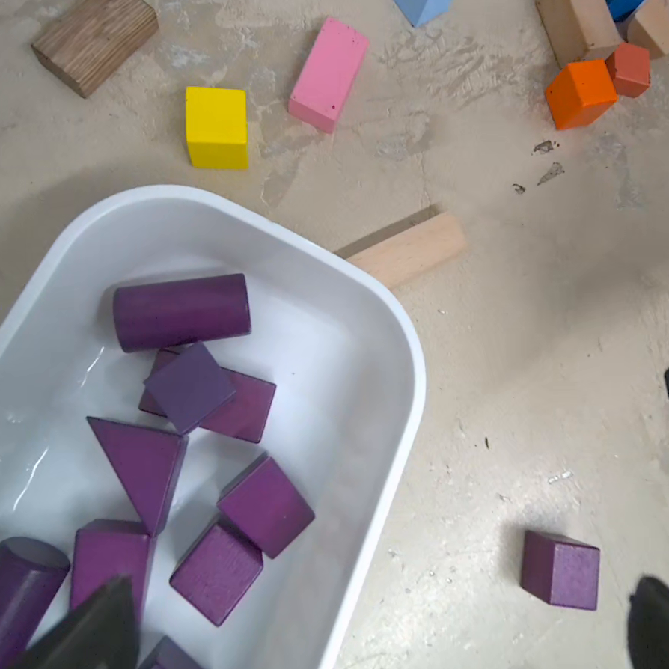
**Is the cylinder located at column 172, row 313 more than 0.06 meters in width?**
Nope

**How far does the cylinder located at column 172, row 313 lie from the point of view of this shot, in metres? A rough figure will do.**
0.23

